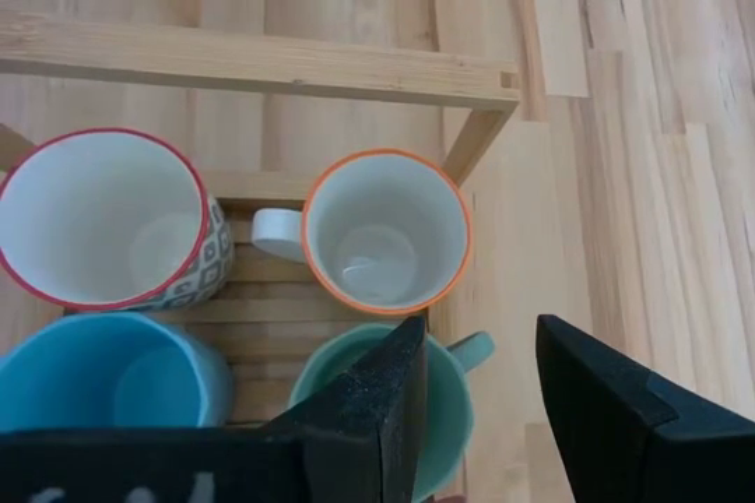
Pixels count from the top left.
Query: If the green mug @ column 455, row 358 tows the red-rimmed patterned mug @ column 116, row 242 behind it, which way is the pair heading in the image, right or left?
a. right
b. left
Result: a
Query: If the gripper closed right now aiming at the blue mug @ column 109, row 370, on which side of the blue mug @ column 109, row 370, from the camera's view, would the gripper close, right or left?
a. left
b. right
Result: b
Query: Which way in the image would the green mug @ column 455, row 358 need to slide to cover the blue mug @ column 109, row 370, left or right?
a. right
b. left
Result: b
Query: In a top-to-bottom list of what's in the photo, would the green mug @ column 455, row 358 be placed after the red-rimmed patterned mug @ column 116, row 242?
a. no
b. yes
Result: b
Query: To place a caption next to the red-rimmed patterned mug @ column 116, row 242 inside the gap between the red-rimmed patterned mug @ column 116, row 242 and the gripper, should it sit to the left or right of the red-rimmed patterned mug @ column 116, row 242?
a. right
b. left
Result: a
